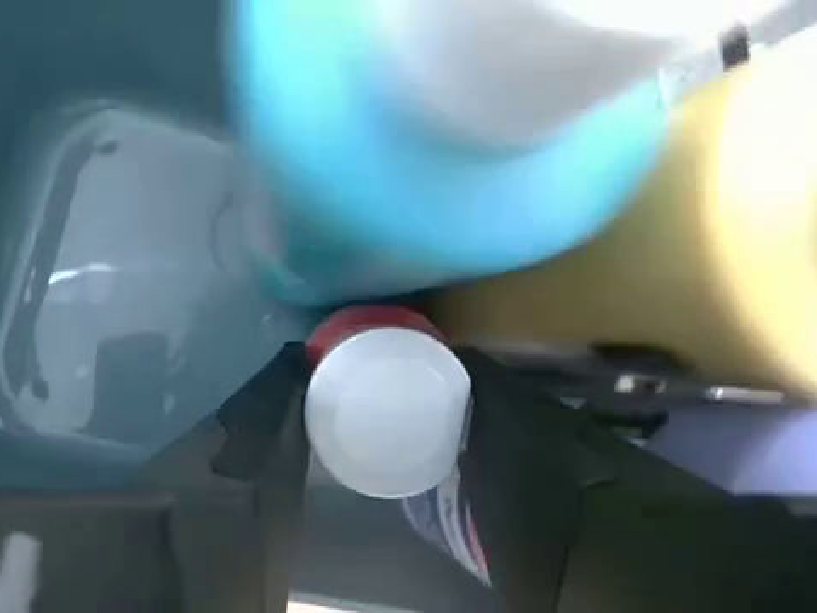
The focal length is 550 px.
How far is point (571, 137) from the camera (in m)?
0.056
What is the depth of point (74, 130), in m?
0.177
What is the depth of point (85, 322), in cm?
17.8
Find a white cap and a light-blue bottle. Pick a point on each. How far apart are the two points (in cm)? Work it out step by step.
White cap: at (385, 409), depth ≈ 8.6 cm
Light-blue bottle: at (462, 155), depth ≈ 5.5 cm
Difference in the image plane ≈ 3.1 cm
Depth difference = 8.6 - 5.5 = 3.1 cm
Total distance = sqrt(difference in the image plane^2 + depth difference^2) = sqrt(3.1^2 + 3.1^2) = 4.4 cm
